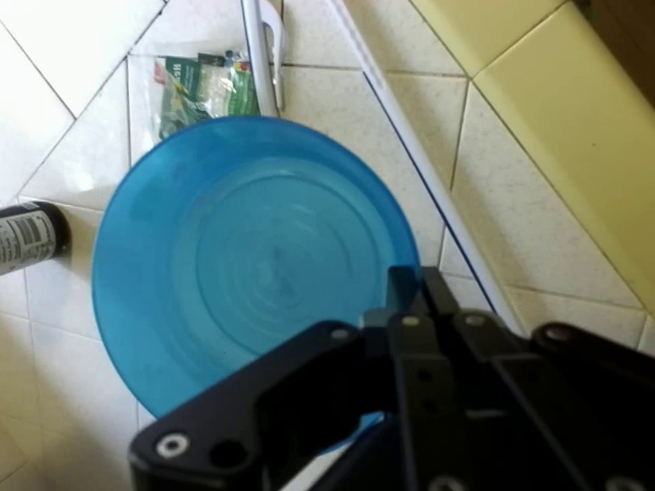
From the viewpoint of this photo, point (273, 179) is 186 millimeters away.
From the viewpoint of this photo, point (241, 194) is 189 millimeters away.
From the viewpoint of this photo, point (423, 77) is 266 millimeters away.
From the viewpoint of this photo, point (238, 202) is 191 millimeters away.
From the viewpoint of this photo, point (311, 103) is 289 millimeters away.
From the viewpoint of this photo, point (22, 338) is 427 millimeters away.
